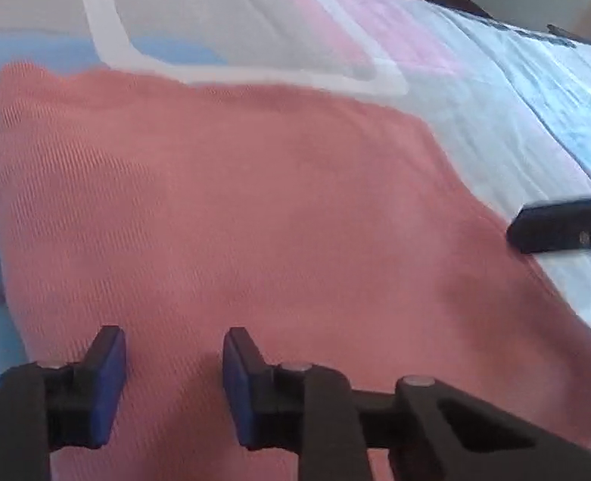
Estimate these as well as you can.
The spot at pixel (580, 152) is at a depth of 47 centimetres.
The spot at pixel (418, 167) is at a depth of 29 centimetres.
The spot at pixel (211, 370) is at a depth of 15 centimetres.
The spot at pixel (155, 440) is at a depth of 13 centimetres.
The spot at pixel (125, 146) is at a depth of 22 centimetres.
